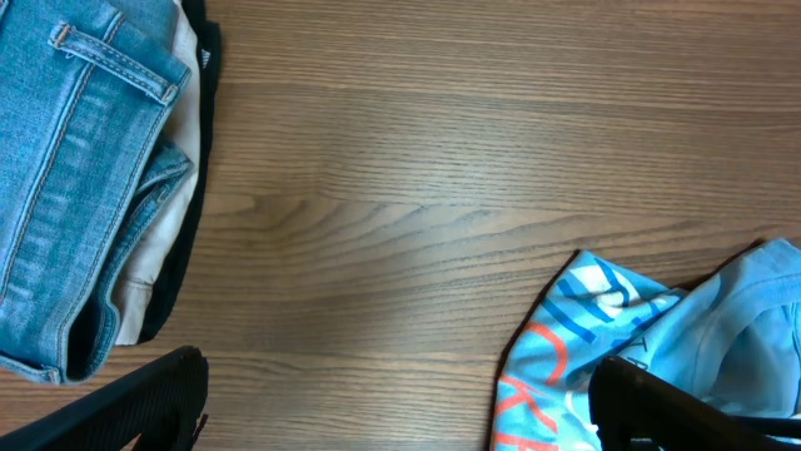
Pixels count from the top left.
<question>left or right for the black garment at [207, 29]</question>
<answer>Left.</answer>
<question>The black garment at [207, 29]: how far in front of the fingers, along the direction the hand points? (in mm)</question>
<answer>About 258 mm.</answer>
